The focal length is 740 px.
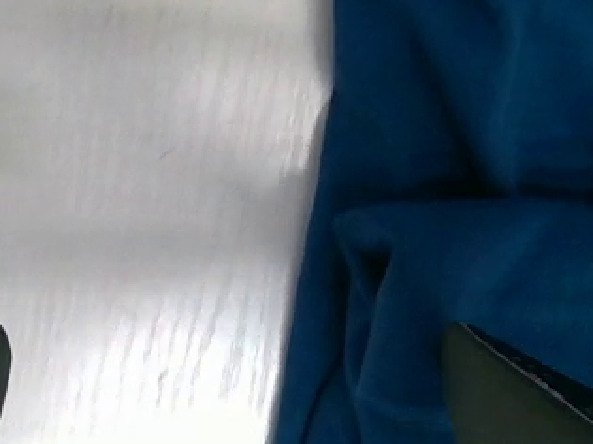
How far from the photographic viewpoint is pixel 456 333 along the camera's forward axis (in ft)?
0.477

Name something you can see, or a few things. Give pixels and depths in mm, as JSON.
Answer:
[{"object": "navy t-shirt", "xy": [565, 76], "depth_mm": 171}]

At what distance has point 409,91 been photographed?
0.178m

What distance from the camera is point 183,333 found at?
0.190 m

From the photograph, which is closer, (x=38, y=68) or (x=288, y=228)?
(x=38, y=68)

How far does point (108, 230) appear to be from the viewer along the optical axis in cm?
18.0

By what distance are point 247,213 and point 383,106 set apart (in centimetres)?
4.2

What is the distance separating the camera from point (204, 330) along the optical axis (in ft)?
0.628

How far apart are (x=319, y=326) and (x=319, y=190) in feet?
0.116

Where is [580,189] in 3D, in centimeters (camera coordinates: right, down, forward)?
(6.8, -0.8, 18.5)

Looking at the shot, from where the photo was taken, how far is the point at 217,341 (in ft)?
0.633

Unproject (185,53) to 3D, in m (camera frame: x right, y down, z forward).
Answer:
(-0.027, -0.040, 0.175)

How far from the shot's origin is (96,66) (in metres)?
0.171

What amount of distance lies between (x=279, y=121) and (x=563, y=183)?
70 mm

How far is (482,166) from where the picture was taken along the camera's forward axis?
0.581 ft

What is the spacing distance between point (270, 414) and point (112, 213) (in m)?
0.070
